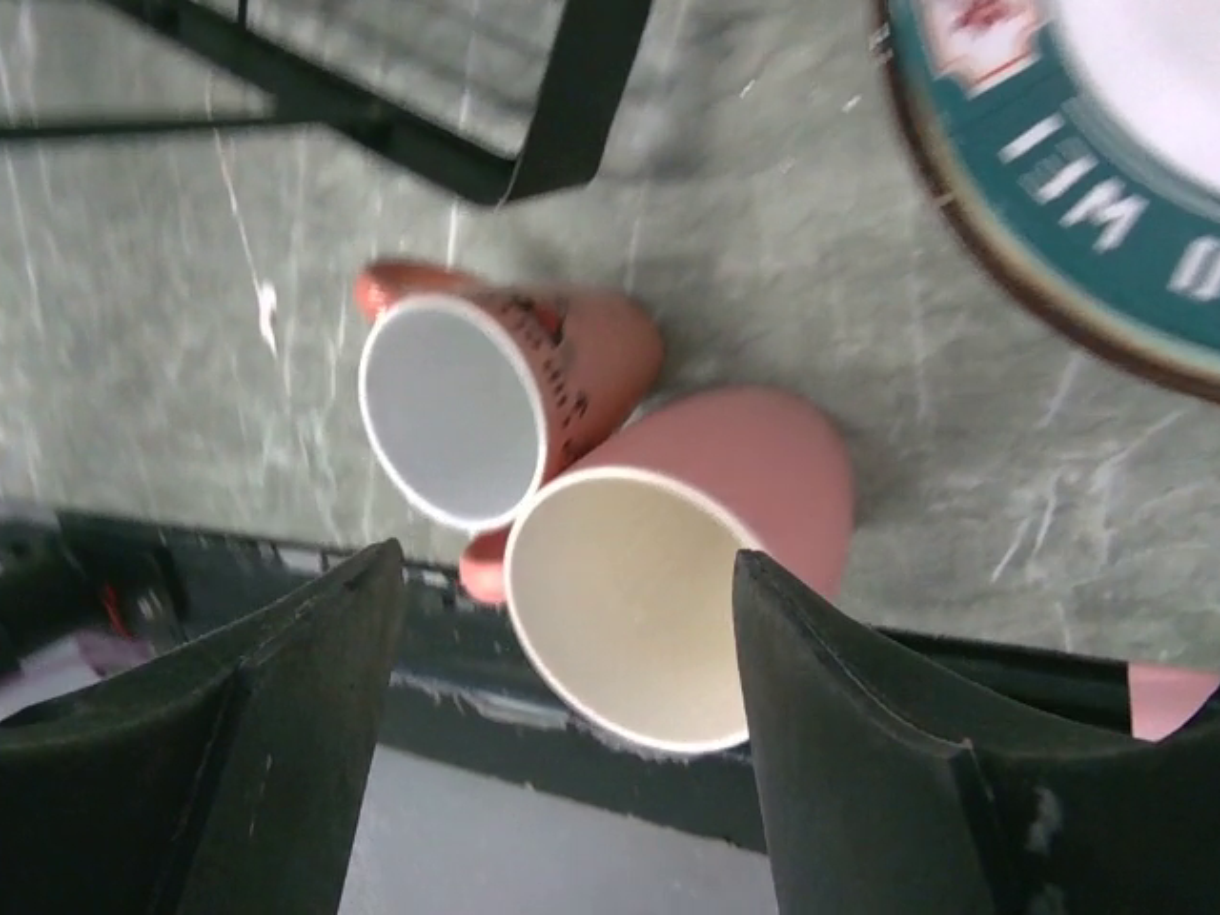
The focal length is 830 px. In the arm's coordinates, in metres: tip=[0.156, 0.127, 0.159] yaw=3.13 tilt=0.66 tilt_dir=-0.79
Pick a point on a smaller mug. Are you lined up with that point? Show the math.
Smaller mug: at (477, 414)
Going straight down, the gripper lands at: (808, 343)
Error right in the image ≈ -0.082 m
Error up in the image ≈ -0.017 m
Image right, in the arm's axes = (cos(yaw), sin(yaw)) = (cos(3.13), sin(3.13)) = (-1.000, 0.012)
Image up, in the arm's axes = (-sin(yaw), cos(yaw)) = (-0.012, -1.000)
Move = error right × image right + error up × image up = -0.082 × (-1.000, 0.012) + (-0.017) × (-0.012, -1.000) = (0.082, 0.016) m
New position = tip + move = (0.156, 0.127) + (0.082, 0.016) = (0.238, 0.143) m
Distance to move = √(0.082² + 0.016²) = 0.084 m
Lined up (within 0.02 m)? 0.084 ≥ 0.02, so no
